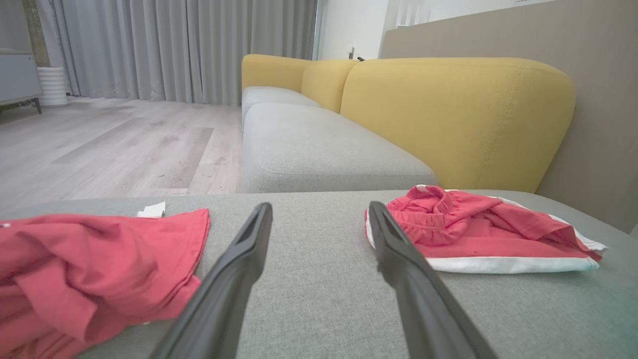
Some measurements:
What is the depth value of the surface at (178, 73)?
About 297.2 centimeters.
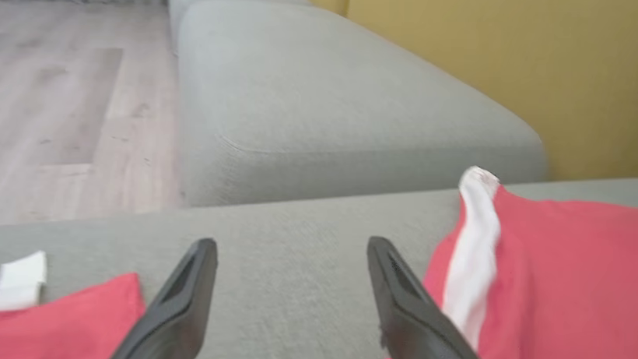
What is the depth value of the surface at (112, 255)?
About 24.1 centimeters.
